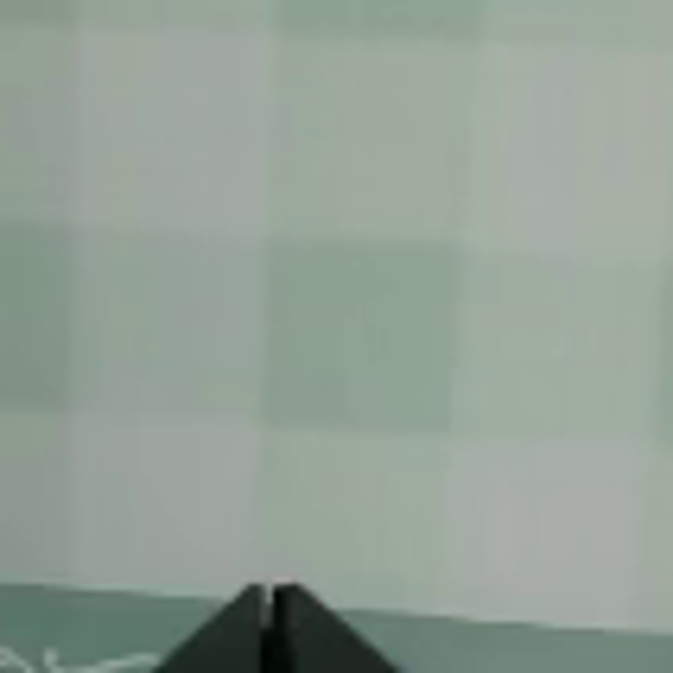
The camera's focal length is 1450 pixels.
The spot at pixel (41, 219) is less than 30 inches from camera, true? yes
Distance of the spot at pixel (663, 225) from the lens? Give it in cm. 28.9 centimetres
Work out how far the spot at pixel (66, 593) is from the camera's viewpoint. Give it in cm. 31.8 centimetres
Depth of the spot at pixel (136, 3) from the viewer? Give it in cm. 28.4 centimetres
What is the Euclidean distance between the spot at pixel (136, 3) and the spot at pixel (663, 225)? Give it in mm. 112 millimetres
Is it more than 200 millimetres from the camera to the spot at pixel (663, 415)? yes
